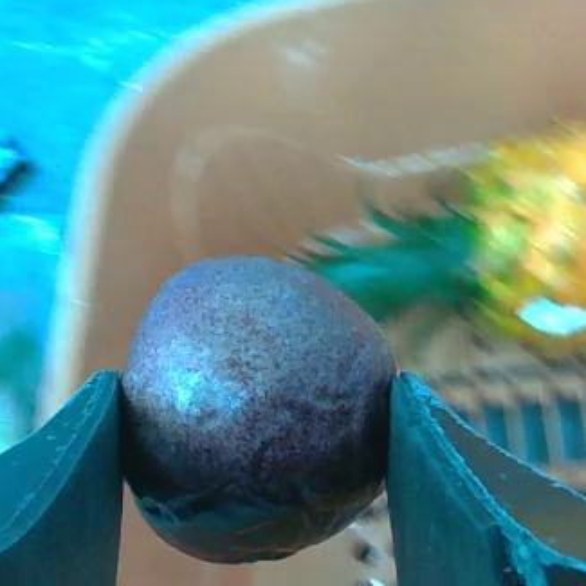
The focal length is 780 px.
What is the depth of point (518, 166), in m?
0.299
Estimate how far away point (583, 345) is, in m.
0.312
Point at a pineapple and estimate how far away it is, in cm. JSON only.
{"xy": [583, 253], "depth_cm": 28.1}
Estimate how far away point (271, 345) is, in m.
0.127
